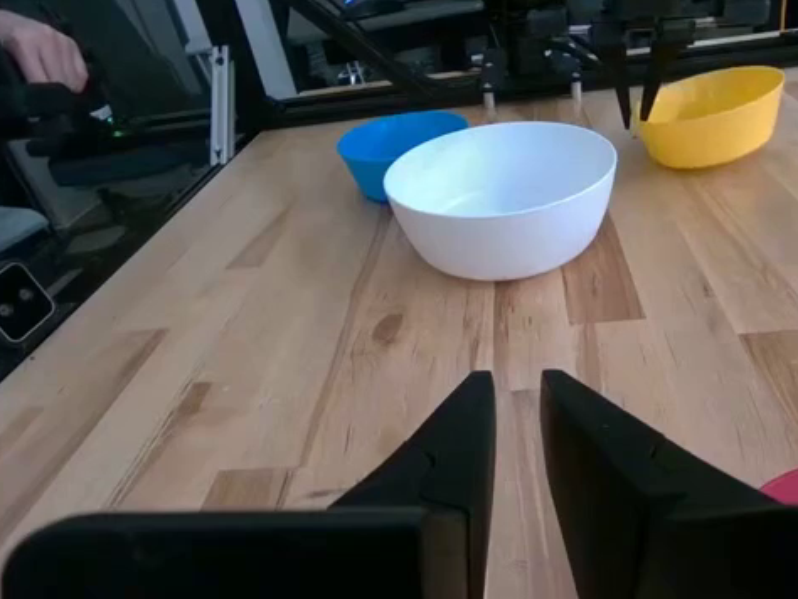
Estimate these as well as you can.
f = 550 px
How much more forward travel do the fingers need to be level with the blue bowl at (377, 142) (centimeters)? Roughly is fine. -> 42 centimeters
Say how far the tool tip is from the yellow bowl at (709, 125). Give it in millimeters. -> 381 millimeters
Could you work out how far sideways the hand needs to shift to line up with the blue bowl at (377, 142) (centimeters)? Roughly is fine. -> 9 centimeters left
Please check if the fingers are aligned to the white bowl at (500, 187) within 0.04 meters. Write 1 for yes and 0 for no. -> 1
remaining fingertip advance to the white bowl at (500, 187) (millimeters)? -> 344 millimeters
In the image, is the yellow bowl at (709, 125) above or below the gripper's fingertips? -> above
